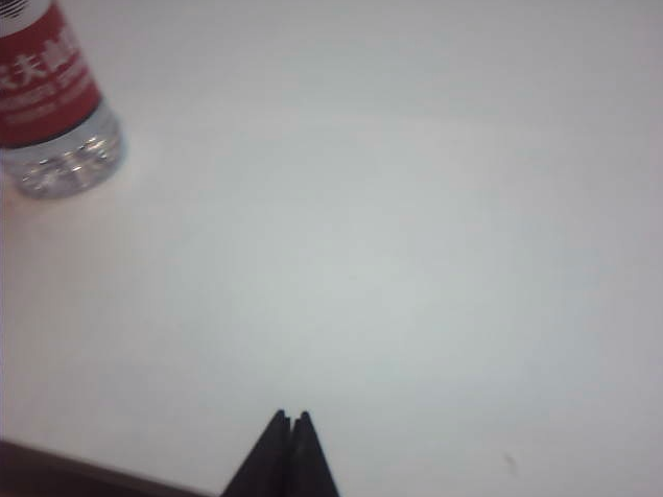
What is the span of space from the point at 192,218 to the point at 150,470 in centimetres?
12.1

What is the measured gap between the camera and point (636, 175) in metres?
0.238

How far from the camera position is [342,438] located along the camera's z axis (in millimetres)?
167

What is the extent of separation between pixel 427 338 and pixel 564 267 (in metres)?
0.070

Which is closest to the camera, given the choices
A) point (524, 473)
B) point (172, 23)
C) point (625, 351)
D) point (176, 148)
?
point (524, 473)

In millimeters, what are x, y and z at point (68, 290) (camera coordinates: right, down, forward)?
(-120, 19, 220)

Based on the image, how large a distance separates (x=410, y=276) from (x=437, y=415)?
0.062 m

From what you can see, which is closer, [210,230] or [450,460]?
[450,460]

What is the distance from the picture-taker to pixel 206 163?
27.2cm

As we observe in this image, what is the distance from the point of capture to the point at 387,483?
0.157 m

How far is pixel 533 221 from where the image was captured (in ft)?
0.734

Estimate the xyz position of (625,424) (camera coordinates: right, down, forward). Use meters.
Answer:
(0.101, 0.060, 0.162)

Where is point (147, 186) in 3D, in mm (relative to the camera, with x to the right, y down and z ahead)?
(-101, -34, 262)

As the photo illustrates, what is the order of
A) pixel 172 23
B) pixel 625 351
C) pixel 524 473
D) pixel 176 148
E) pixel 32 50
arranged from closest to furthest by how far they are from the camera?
pixel 524 473 → pixel 625 351 → pixel 32 50 → pixel 176 148 → pixel 172 23

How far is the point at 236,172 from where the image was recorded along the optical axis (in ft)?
0.867

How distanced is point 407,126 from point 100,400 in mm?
208

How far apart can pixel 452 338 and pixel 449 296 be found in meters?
0.020

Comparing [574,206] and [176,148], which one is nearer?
[574,206]

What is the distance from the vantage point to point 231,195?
253 mm

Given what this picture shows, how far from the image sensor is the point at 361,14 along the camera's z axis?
1.230 feet

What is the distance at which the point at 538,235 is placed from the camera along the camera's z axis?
0.218 m

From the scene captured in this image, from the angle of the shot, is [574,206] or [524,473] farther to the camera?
[574,206]

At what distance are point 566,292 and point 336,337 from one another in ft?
0.320
